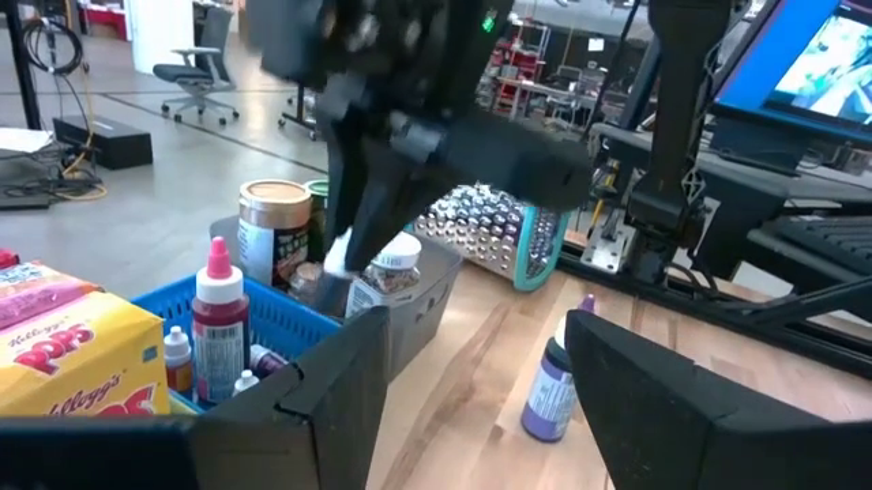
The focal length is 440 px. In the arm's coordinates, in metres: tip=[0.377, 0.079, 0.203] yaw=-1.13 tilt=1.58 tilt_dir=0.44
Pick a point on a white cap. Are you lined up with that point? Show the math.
White cap: at (398, 256)
Going straight down, the gripper lands: below the image
Error right in the image ≈ -0.027 m
Error up in the image ≈ 0.208 m
Image right, in the arm's axes = (cos(yaw), sin(yaw)) = (cos(-1.13), sin(-1.13)) = (0.427, -0.904)
Image up, in the arm's axes = (-sin(yaw), cos(yaw)) = (0.904, 0.427)
Move = error right * image right + error up * image up = -0.027 * (0.427, -0.904) + 0.208 * (0.904, 0.427) = (0.177, 0.113) m
Target = tip + move = (0.377, 0.079) + (0.177, 0.113) = (0.554, 0.192) m
Length of the move = sqrt(0.177^2 + 0.113^2) = 0.210 m
Lined up (within 0.02 m)? 0.210 >= 0.02, so no
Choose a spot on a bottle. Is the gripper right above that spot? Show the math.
Bottle: at (220, 305)
Going straight down, the gripper lands: below the image
Error right in the image ≈ -0.130 m
Error up in the image ≈ 0.150 m
Image right, in the arm's axes = (cos(yaw), sin(yaw)) = (cos(-1.13), sin(-1.13)) = (0.427, -0.904)
Image up, in the arm's axes = (-sin(yaw), cos(yaw)) = (0.904, 0.427)
Move = error right * image right + error up * image up = -0.130 * (0.427, -0.904) + 0.150 * (0.904, 0.427) = (0.080, 0.182) m
Target = tip + move = (0.377, 0.079) + (0.080, 0.182) = (0.457, 0.261) m
Length of the move = sqrt(0.080^2 + 0.182^2) = 0.199 m
Lined up (within 0.02 m)? 0.199 >= 0.02, so no
